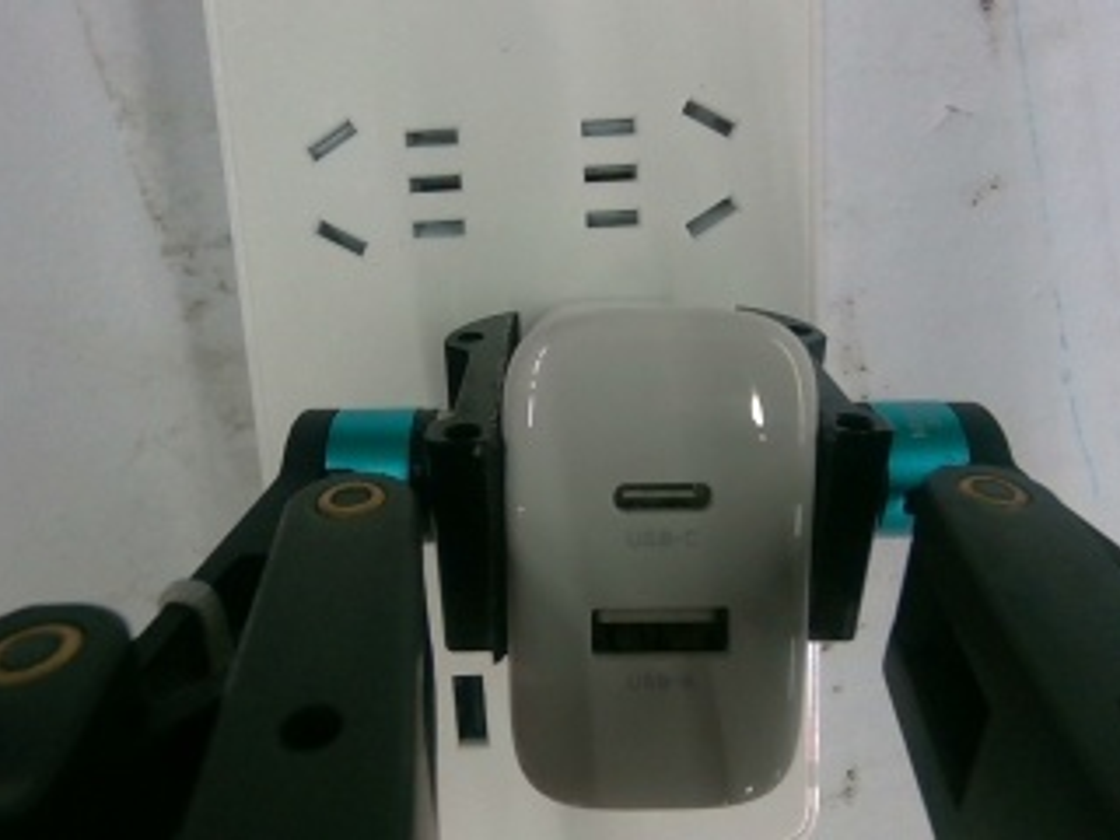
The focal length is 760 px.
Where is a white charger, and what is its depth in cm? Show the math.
Position in the image: (663, 397)
Opposite edges: (509, 556), (806, 556)
Span in pixels = 806 - 509 = 297 px
Physical span ~ 3.3 cm
Distance from the camera = focal length * physical span / span in pixels = 760 * 3.3 / 297 = 8.4 cm
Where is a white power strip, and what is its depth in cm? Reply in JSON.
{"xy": [523, 155], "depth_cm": 10.9}
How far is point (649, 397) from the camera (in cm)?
8.2
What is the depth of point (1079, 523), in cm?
7.2
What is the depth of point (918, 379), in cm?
14.3
